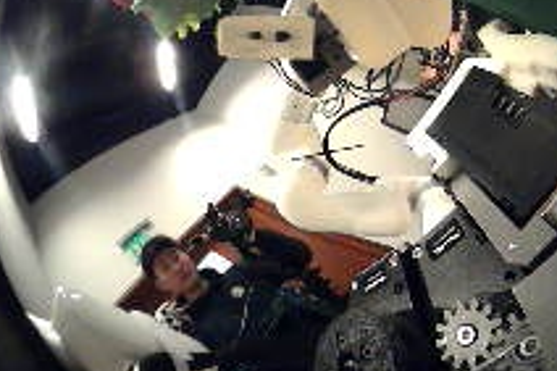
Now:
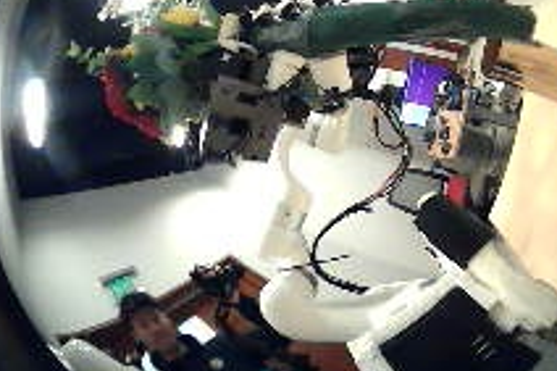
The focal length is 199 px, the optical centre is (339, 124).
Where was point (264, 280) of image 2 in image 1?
[272, 205]
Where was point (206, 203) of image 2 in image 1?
[207, 141]
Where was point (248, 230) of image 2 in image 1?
[251, 157]
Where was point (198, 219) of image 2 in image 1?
[202, 157]
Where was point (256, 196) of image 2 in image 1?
[254, 126]
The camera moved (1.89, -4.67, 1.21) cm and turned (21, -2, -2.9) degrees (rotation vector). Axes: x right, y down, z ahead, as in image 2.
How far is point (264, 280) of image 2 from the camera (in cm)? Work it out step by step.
In image 1: (272, 205)
Lens distortion: too large to triangulate
Depth by eye ≈ 142.3 cm
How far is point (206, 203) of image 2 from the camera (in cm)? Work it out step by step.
In image 1: (207, 141)
Lens distortion: too large to triangulate
Depth by eye ≈ 203.9 cm
